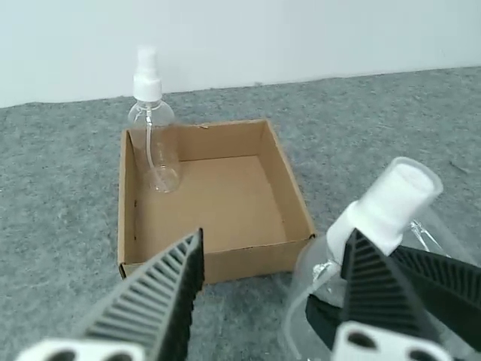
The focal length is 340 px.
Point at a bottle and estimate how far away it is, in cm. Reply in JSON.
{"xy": [151, 116], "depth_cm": 34.9}
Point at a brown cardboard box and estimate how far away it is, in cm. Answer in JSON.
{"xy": [237, 192], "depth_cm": 41.6}
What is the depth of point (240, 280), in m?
0.330
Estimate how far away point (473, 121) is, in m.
0.530
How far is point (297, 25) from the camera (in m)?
0.538
